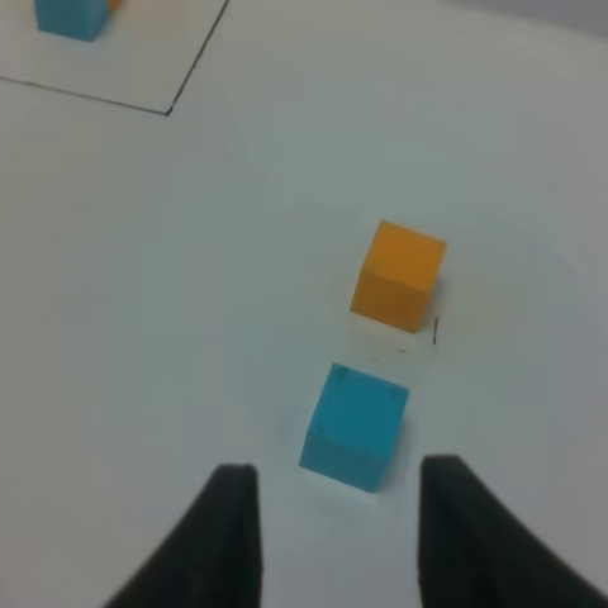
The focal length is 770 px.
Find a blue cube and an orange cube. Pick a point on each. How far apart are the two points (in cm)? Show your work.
Blue cube: pixel (355, 424), depth ≈ 36.1 cm
Orange cube: pixel (399, 274), depth ≈ 41.9 cm
Offset across the image ≈ 7.8 cm
Depth offset = 41.9 - 36.1 = 5.8 cm
Distance = √(offset across the image² + depth offset²) = √(7.8² + 5.8²) = 9.7 cm
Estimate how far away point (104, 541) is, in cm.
35.0
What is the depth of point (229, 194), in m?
0.49
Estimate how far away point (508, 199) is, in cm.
52.6
